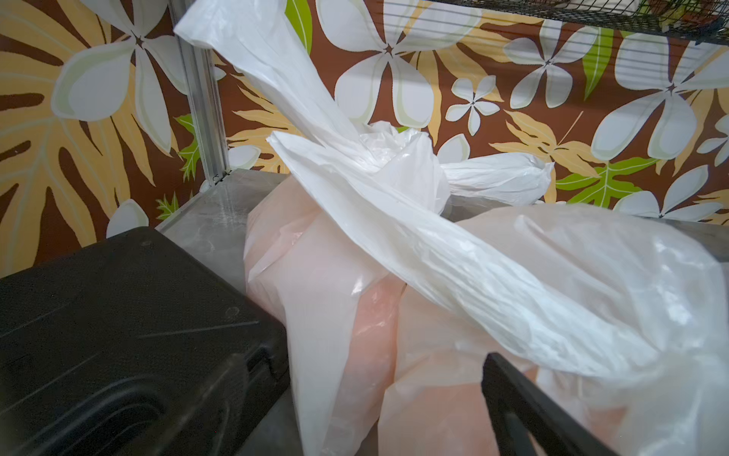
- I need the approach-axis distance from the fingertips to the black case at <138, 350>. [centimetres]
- 3.5 cm.
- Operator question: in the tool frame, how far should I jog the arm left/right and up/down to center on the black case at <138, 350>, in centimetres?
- Left: 12.5 cm, then down: 3.4 cm.
